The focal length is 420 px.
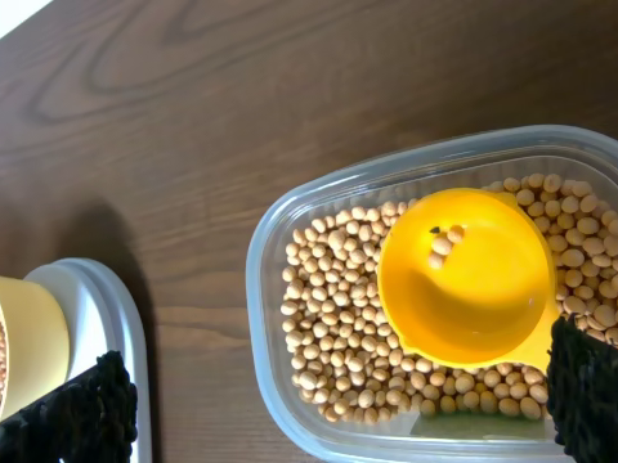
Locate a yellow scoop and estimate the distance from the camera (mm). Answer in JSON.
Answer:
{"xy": [464, 278], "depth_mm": 173}

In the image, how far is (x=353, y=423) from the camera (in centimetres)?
17.3

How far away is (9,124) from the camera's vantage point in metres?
0.445

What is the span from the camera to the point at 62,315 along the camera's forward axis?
0.305 metres

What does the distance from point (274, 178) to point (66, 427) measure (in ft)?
0.707

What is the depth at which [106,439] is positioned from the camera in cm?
8.7

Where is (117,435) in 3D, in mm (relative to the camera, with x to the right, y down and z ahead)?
(-41, 44, 91)

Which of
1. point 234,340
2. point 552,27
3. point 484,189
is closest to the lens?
point 484,189

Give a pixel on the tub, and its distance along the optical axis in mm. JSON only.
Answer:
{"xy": [271, 245], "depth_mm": 192}

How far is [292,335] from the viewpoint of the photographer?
0.612ft

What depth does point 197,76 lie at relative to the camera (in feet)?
1.045

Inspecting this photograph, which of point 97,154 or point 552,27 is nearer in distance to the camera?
point 552,27

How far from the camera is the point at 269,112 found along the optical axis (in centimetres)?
28.3

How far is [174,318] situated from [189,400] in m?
0.059

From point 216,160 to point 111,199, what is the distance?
0.117m

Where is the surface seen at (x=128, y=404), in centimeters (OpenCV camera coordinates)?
(-4.1, 3.9, 9.5)

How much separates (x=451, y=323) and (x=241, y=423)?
0.173m

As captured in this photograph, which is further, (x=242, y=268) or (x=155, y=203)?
(x=155, y=203)

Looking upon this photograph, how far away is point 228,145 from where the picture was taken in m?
0.299
